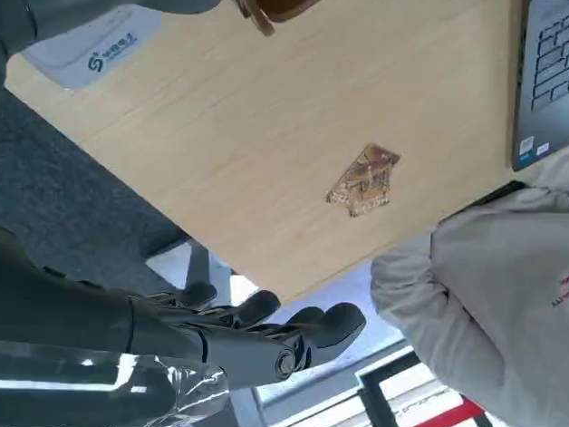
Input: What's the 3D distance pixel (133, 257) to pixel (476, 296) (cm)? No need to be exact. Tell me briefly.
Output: About 126 centimeters, straight-line.
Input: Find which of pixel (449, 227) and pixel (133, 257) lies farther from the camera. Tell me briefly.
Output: Pixel (133, 257) is deeper.
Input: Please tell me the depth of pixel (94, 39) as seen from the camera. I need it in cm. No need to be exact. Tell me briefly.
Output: Somewhere near 24 centimeters.
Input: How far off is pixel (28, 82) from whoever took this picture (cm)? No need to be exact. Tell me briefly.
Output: It's about 26 centimeters away.
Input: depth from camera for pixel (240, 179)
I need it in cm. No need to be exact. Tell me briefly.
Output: About 40 centimeters.
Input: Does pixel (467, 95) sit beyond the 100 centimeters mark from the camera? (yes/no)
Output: No.
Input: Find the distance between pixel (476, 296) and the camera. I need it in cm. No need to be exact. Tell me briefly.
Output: Its depth is about 78 centimeters.
